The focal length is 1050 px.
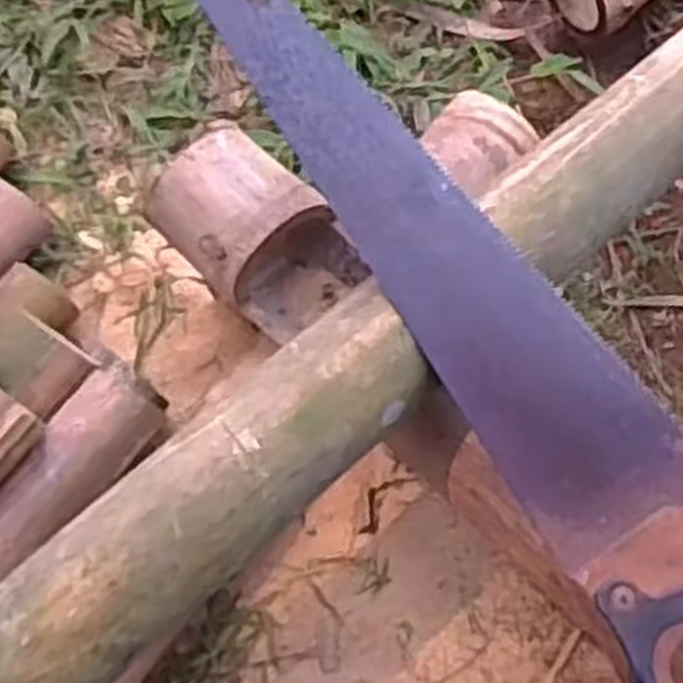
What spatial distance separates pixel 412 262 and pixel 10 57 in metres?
0.533

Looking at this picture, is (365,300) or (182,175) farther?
(182,175)

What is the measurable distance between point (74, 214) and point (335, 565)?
1.137ft

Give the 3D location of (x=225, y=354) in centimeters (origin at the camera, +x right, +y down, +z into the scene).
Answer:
(-8.4, 0.7, 79.2)

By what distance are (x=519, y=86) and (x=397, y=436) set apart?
0.372 metres

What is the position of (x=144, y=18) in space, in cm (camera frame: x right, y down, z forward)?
(-17.6, -29.1, 94.2)

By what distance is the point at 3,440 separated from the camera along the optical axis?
0.631 metres

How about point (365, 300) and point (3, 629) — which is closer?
point (3, 629)

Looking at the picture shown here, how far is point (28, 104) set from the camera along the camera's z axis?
906mm

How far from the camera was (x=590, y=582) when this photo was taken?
1.727 ft

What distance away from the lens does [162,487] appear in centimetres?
52.5

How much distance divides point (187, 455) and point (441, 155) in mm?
354

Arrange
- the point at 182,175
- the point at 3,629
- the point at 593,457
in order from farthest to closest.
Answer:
the point at 182,175 > the point at 593,457 > the point at 3,629

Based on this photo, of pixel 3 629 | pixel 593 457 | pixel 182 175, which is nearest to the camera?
pixel 3 629

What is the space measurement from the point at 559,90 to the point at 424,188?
0.377 m

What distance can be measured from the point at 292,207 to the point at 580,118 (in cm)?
18.7

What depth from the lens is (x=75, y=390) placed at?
68.8 cm

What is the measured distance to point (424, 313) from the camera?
1.805 feet

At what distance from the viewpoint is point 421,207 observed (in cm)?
55.9

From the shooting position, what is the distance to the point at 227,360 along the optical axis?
31.06 inches

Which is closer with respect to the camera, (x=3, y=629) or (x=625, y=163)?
(x=3, y=629)

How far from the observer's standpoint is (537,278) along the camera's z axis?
0.563 m

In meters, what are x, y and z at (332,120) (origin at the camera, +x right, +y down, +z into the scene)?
(-0.005, -0.120, 0.561)
